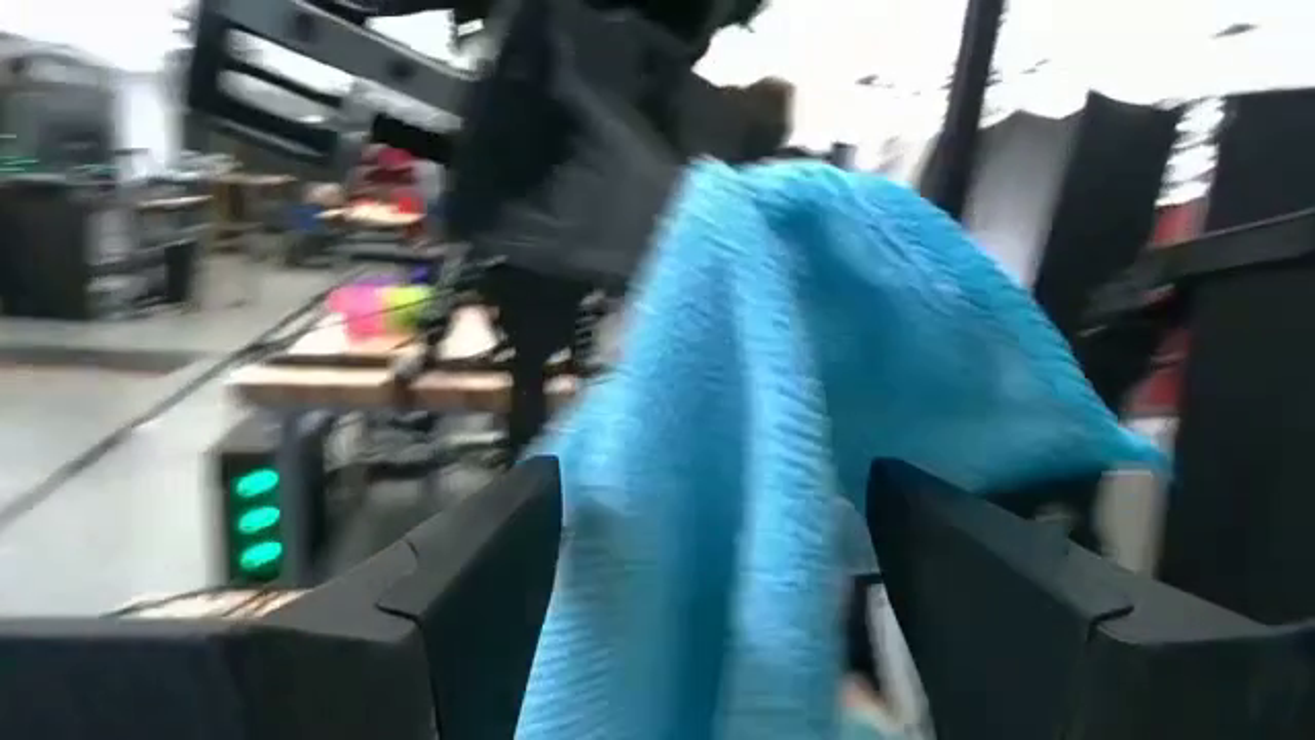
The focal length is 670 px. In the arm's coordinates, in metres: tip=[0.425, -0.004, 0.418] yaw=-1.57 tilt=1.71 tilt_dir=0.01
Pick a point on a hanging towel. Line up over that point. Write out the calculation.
Hanging towel: at (800, 412)
Where the gripper would land: (723, 491)
Offset right in the image ≈ 0.009 m
Offset up in the image ≈ -0.006 m (as if seen from straight overhead; perspective puts the point's pixel above the landing spot)
Image right, in the arm's axes = (cos(yaw), sin(yaw)) = (cos(-1.57), sin(-1.57)) = (0.001, -1.000)
Image up, in the arm's axes = (-sin(yaw), cos(yaw)) = (1.000, 0.001)
Move = offset right * image right + offset up * image up = 0.009 * (0.001, -1.000) + (-0.006) * (1.000, 0.001) = (-0.006, -0.009) m
Target = tip + move = (0.425, -0.004) + (-0.006, -0.009) = (0.419, -0.013) m
Distance to move = sqrt((-0.006)^2 + (-0.009)^2) = 0.011 m
Lined up to begin with (within 0.02 m)? 0.011 < 0.02, so yes
